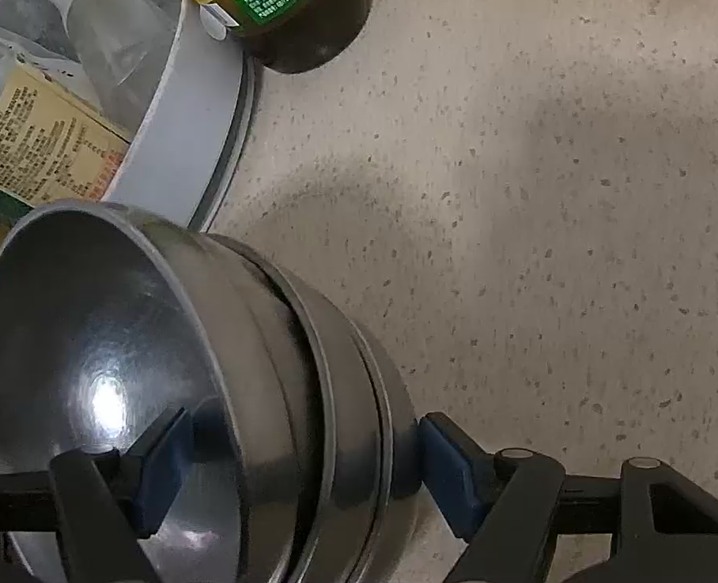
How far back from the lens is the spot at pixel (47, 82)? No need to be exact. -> 20 centimetres.
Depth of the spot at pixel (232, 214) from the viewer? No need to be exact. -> 27 centimetres.
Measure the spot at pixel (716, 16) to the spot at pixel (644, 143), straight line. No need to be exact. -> 7 centimetres.
